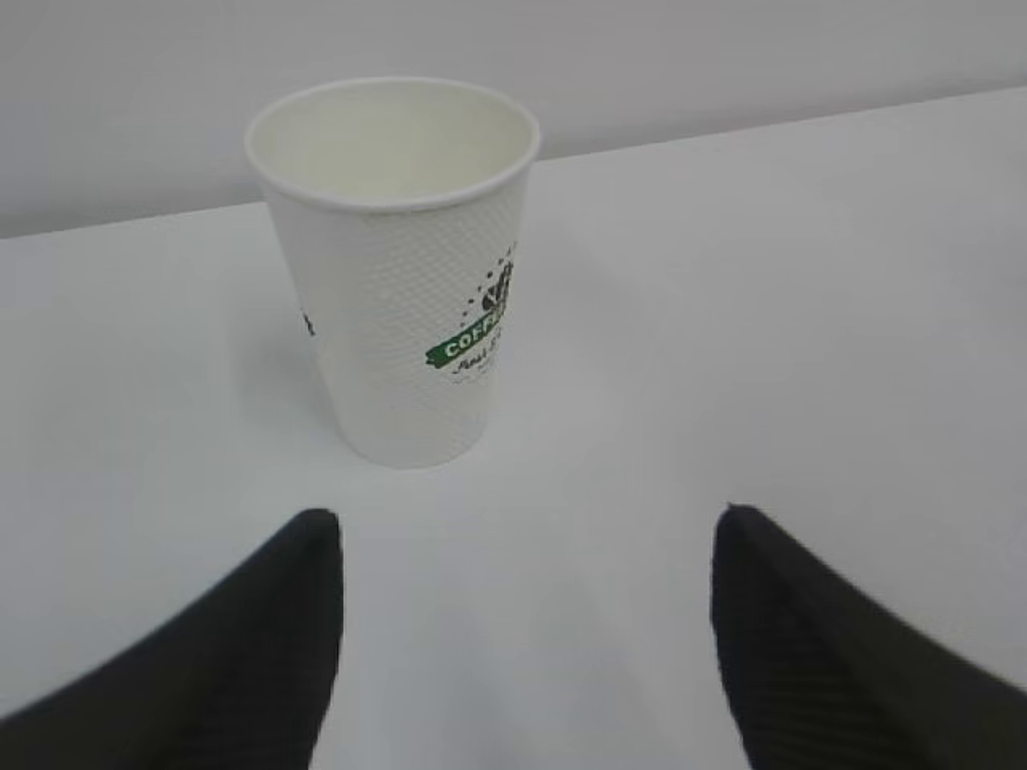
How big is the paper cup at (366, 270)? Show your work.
Actual span ~ 12.1 cm
Endpoints: (338, 421), (404, 78)
Span in the image = sqrt((404 - 338)**2 + (421 - 78)**2) = 349 px
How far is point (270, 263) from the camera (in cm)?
38.8
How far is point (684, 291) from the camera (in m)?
0.383
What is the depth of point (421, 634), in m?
0.237
